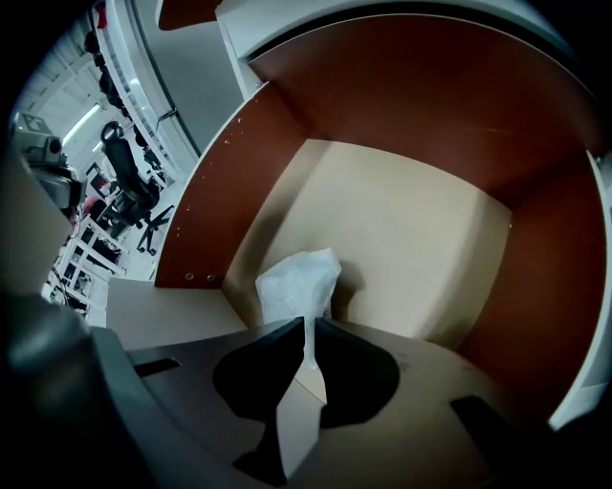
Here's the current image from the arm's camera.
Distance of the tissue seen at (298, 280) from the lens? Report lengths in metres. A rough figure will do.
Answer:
0.13 metres.
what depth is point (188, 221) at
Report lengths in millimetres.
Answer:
I'd say 139 millimetres.
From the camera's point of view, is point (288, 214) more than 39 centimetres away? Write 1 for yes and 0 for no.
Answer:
0
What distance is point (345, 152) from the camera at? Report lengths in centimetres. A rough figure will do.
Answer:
That's 16 centimetres.
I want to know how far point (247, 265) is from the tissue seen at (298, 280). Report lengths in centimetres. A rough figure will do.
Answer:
They're about 10 centimetres apart.
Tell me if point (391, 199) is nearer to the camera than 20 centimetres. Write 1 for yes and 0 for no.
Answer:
1
